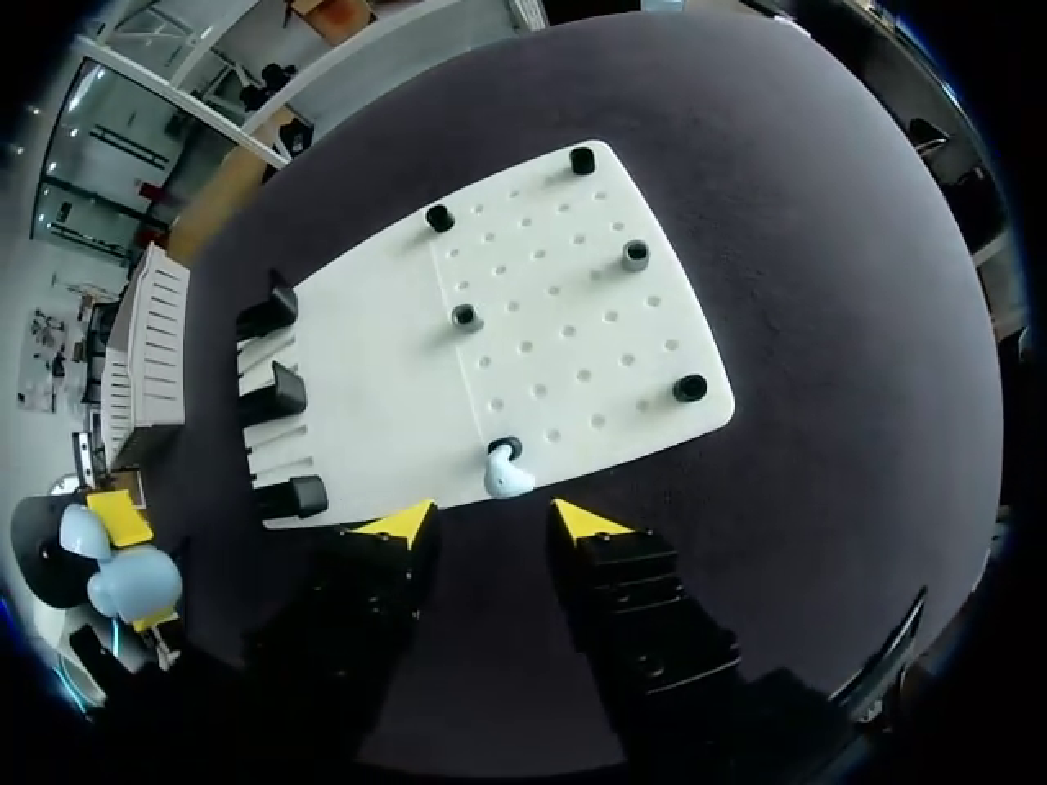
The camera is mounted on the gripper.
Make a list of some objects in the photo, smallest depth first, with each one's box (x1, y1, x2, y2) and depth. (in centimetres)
light blue plastic piece: [484, 445, 535, 499]; 11.5 cm
black cylindrical peg: [672, 375, 707, 402]; 12.4 cm
black cylindrical peg: [569, 147, 595, 175]; 14.6 cm
white perforated board: [239, 141, 735, 528]; 15.0 cm
black cylindrical peg: [425, 204, 455, 232]; 16.3 cm

